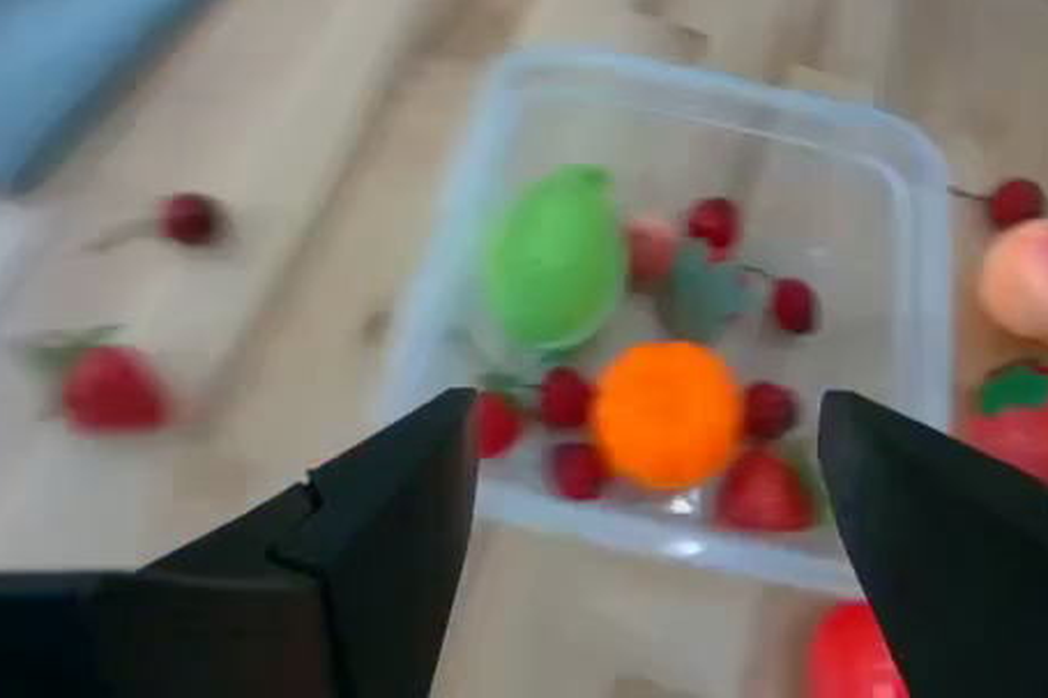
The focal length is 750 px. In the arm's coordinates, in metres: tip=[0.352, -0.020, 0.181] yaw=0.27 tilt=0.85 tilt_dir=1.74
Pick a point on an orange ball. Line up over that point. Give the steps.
Orange ball: pixel (666, 401)
Where the gripper would land: (556, 580)
Error right in the picture: about 0.033 m
Error up in the picture: about 0.052 m
Picture right, in the arm's axes = (cos(yaw), sin(yaw)) = (cos(0.27), sin(0.27)) = (0.964, 0.267)
Picture up, in the arm's axes = (-sin(yaw), cos(yaw)) = (-0.267, 0.964)
Move = error right * picture right + error up * picture up = 0.033 * (0.964, 0.267) + 0.052 * (-0.267, 0.964) = (0.018, 0.059) m
Goal = tip + move = (0.352, -0.020) + (0.018, 0.059) = (0.370, 0.039) m
Length of the move = sqrt(0.018^2 + 0.059^2) = 0.062 m
Lined up before the move (within 0.02 m)? 0.062 >= 0.02, so no
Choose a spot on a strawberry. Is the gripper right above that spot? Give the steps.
Strawberry: pixel (765, 501)
Where the gripper would land: (556, 580)
Error right in the picture: about 0.068 m
Error up in the picture: about 0.023 m
Picture right, in the arm's axes = (cos(yaw), sin(yaw)) = (cos(0.27), sin(0.27)) = (0.964, 0.267)
Picture up, in the arm's axes = (-sin(yaw), cos(yaw)) = (-0.267, 0.964)
Move = error right * picture right + error up * picture up = 0.068 * (0.964, 0.267) + 0.023 * (-0.267, 0.964) = (0.059, 0.040) m
Goal = tip + move = (0.352, -0.020) + (0.059, 0.040) = (0.411, 0.020) m
Length of the move = sqrt(0.059^2 + 0.040^2) = 0.071 m
Lined up (within 0.02 m)? 0.071 >= 0.02, so no
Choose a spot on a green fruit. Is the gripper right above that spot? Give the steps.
Green fruit: pixel (556, 270)
Where the gripper would land: (556, 580)
Error right in the picture: about -0.006 m
Error up in the picture: about 0.095 m
Picture right, in the arm's axes = (cos(yaw), sin(yaw)) = (cos(0.27), sin(0.27)) = (0.964, 0.267)
Picture up, in the arm's axes = (-sin(yaw), cos(yaw)) = (-0.267, 0.964)
Move = error right * picture right + error up * picture up = -0.006 * (0.964, 0.267) + 0.095 * (-0.267, 0.964) = (-0.031, 0.090) m
Goal = tip + move = (0.352, -0.020) + (-0.031, 0.090) = (0.321, 0.070) m
Length of the move = sqrt((-0.031)^2 + 0.090^2) = 0.095 m
Lined up (within 0.02 m)? 0.095 >= 0.02, so no
